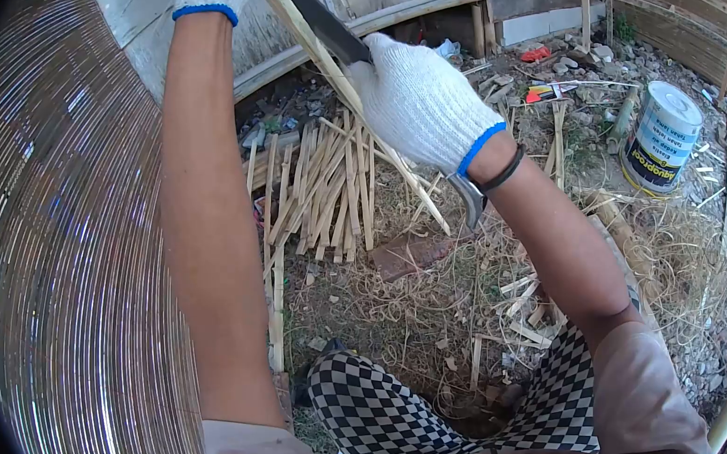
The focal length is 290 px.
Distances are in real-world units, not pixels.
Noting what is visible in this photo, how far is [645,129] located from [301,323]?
4.676 feet

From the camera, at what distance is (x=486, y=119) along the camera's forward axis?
17.4 centimetres

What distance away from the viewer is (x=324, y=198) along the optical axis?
1.112 m

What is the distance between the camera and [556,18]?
1.477 meters

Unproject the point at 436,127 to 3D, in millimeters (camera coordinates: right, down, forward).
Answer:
(47, -66, 176)

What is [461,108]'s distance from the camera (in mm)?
172

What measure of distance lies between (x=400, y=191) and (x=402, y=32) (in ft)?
6.111

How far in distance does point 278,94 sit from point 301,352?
2170 millimetres

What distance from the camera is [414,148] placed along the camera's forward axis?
0.631ft

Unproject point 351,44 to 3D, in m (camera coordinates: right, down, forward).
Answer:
(-0.015, -0.163, 0.221)

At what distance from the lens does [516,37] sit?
4.948ft

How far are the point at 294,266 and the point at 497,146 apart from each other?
941mm

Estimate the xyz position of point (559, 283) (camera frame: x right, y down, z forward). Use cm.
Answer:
(18.2, 5.6, 22.1)

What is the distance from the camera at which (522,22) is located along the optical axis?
1452 mm

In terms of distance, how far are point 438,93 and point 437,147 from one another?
38mm

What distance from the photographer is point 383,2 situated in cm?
112.1

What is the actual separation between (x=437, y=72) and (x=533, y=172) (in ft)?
0.328

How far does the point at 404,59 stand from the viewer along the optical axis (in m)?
0.181
